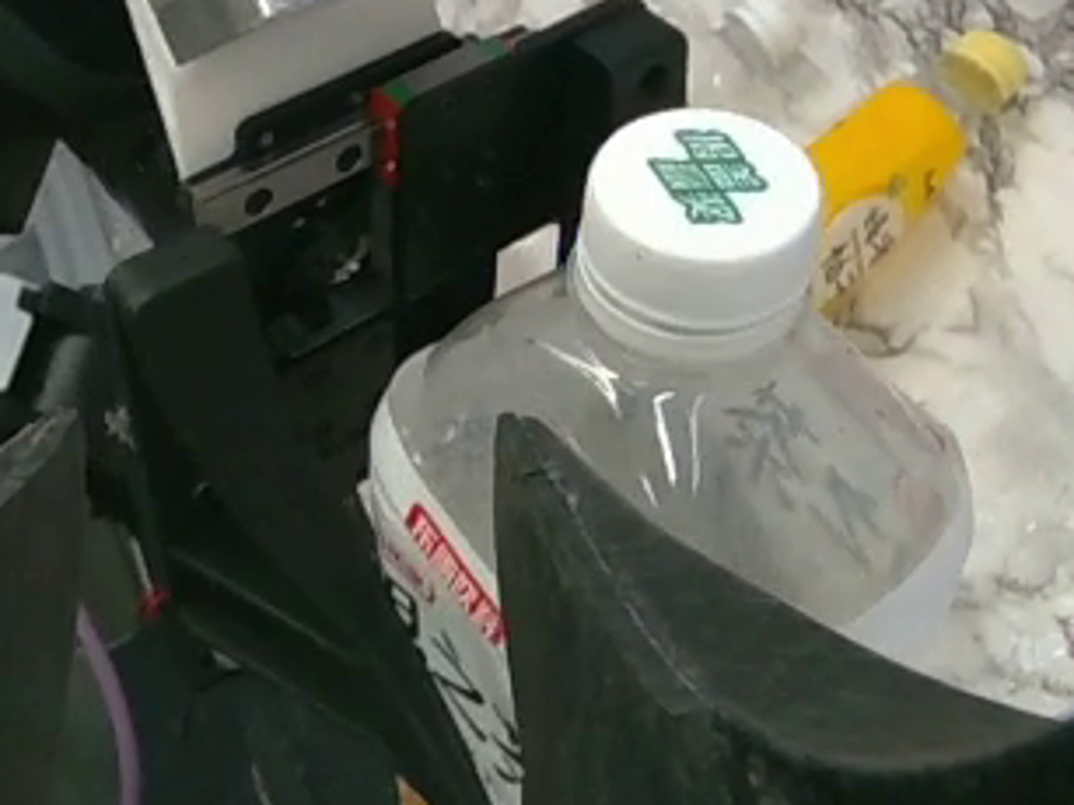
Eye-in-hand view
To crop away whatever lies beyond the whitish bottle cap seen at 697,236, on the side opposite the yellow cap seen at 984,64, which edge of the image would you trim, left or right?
left
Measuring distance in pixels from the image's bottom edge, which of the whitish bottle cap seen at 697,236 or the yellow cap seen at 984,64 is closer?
the whitish bottle cap
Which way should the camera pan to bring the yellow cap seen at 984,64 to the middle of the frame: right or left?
right
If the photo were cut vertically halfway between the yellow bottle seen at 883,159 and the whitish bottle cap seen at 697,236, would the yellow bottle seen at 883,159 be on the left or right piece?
right
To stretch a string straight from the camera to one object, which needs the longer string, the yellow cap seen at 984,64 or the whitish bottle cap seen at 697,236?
the yellow cap
